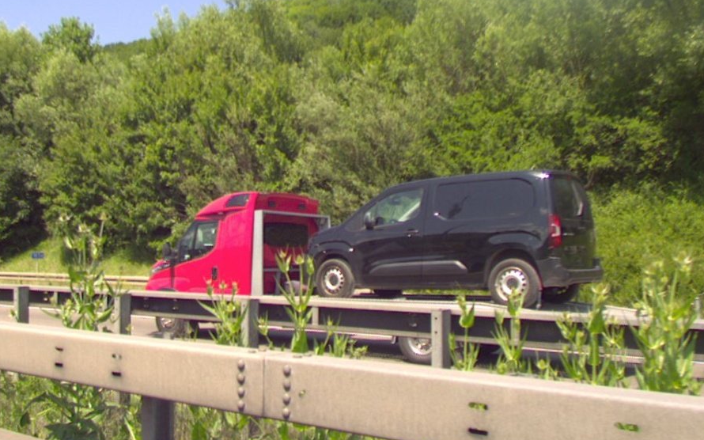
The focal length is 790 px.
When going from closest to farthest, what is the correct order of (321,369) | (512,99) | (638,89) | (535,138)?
(321,369)
(535,138)
(638,89)
(512,99)

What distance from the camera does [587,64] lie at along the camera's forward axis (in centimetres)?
2968

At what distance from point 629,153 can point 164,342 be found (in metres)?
17.0

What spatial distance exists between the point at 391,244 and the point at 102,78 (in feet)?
107

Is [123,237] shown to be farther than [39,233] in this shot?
No

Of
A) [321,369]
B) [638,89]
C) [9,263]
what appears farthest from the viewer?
[9,263]

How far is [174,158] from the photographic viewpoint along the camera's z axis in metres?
32.3

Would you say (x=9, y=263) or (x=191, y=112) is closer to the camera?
(x=191, y=112)

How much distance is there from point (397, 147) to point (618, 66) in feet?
24.3

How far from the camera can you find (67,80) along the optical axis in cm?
4058

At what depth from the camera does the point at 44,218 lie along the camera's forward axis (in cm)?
4175

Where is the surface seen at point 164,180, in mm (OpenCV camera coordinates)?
(-7670, -1583, 31560)

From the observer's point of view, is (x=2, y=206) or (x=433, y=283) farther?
(x=2, y=206)

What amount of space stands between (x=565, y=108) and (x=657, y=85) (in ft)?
10.1

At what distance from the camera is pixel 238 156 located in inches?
1211

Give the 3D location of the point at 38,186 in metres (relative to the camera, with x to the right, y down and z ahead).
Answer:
(-16.70, -1.78, 40.11)

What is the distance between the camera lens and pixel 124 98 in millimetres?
37586

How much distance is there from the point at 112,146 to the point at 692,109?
72.6 feet

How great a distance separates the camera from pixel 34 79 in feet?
144

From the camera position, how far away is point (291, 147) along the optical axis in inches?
1206

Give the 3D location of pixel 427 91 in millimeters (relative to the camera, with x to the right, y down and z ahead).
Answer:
(2585, -4469, 29168)

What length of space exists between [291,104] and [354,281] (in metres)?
18.6

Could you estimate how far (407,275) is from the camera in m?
11.3
